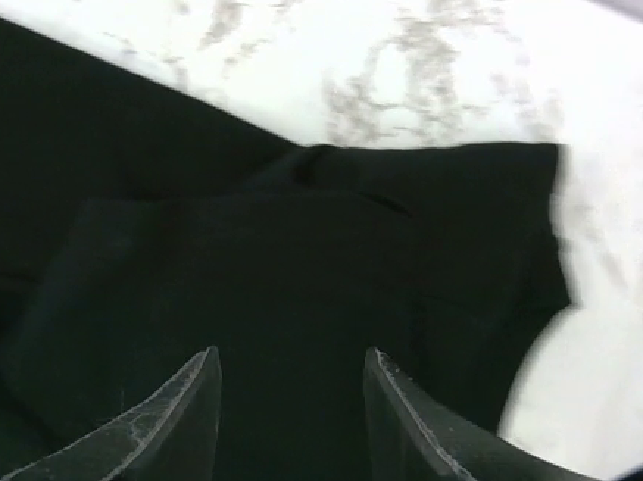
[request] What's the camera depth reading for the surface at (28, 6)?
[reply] approx. 11.0 in
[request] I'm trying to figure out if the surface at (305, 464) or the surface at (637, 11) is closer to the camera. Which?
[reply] the surface at (305, 464)
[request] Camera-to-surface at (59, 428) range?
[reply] approx. 9.2 in
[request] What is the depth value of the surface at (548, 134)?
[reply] approx. 11.3 in
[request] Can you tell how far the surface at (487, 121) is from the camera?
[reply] approx. 11.3 in
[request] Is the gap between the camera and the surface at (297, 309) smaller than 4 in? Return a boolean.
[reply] false
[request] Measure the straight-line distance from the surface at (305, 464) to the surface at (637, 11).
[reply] approx. 10.9 in
